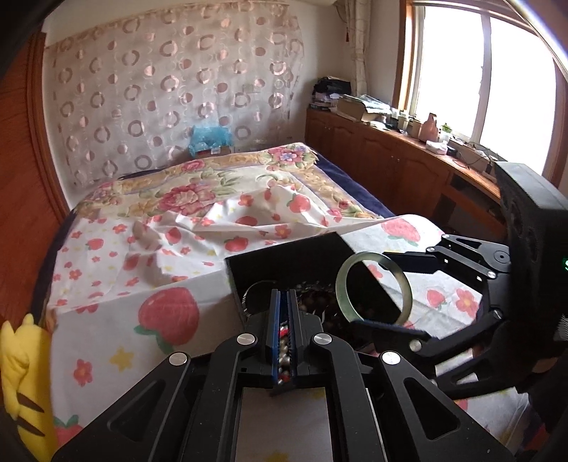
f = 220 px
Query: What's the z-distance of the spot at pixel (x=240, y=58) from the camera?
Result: 1.315 m
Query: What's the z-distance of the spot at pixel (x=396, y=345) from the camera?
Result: 0.107 m
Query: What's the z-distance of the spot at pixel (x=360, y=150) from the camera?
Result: 1.497 m
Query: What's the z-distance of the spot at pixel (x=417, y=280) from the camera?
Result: 0.263 m
